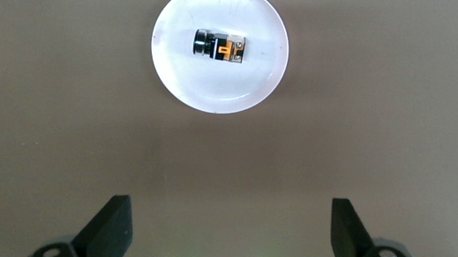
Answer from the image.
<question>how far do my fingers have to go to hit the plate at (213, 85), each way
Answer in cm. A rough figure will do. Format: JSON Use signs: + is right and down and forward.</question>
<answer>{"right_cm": -5, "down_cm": -2, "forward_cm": 34}</answer>
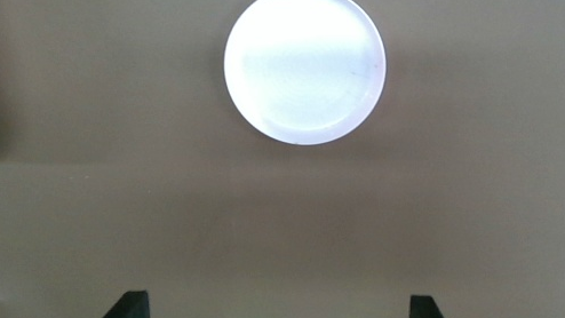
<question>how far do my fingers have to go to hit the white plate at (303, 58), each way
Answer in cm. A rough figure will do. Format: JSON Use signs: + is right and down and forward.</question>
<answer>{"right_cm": 0, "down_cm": -12, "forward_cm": 38}</answer>
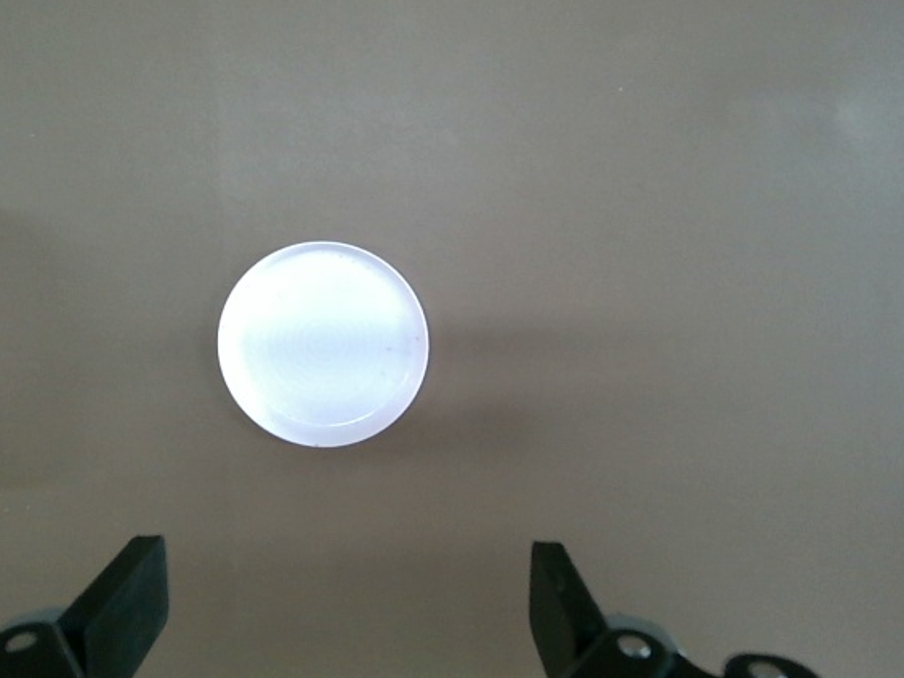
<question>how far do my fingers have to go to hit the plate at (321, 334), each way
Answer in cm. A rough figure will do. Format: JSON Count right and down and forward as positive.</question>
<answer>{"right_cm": -5, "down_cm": -1, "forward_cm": 40}</answer>
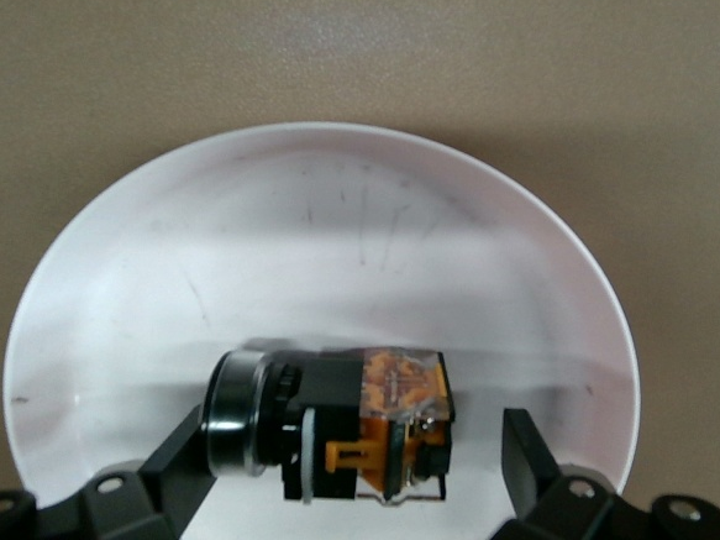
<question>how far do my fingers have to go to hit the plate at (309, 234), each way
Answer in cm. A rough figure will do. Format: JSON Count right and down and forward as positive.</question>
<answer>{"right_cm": -2, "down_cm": -7, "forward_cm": -1}</answer>
